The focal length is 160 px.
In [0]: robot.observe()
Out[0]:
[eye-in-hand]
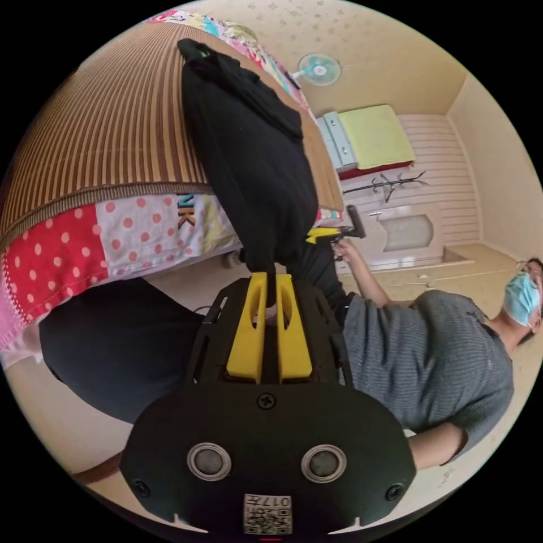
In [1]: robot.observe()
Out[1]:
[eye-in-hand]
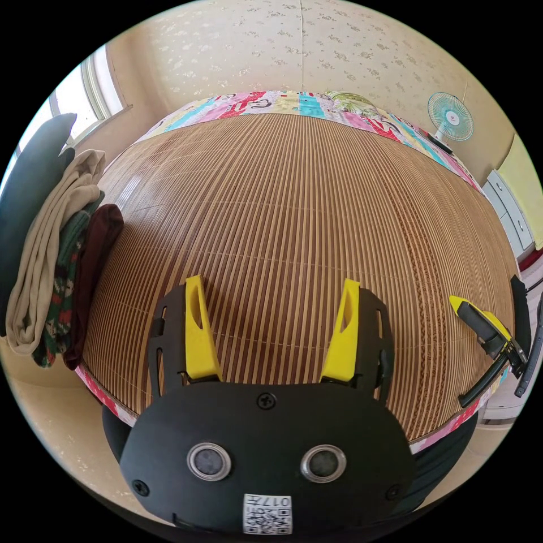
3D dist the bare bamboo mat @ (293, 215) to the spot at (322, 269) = 9 cm.
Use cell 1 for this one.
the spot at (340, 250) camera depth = 20 cm.
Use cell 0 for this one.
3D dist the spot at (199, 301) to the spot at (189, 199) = 84 cm.
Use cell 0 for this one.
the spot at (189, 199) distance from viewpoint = 19 cm.
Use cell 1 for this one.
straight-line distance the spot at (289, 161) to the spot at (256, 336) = 33 cm.
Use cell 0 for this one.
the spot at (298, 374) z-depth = 6 cm.
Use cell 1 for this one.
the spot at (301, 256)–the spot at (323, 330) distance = 9 cm.
